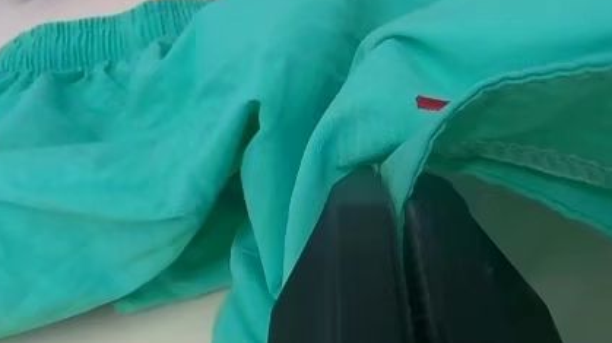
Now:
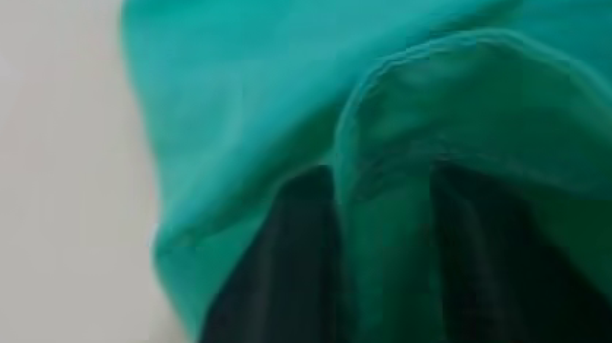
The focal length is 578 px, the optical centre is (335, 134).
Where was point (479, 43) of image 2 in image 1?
moved
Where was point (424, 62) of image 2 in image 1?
moved
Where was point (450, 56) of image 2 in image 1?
moved
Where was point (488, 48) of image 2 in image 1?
moved
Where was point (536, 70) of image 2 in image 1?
moved
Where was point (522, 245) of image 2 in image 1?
on the gripper
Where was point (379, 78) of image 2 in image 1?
moved
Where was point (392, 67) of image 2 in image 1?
moved
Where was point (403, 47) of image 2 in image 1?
moved
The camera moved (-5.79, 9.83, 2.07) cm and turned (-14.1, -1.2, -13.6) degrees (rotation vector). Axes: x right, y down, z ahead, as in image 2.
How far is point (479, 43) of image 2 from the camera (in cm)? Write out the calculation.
Match in image 1: it moved, so can't triangulate
Depth by eye ≈ 8.1 cm
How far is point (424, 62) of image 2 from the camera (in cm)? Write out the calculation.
Match in image 1: it moved, so can't triangulate
Depth by eye ≈ 8.2 cm
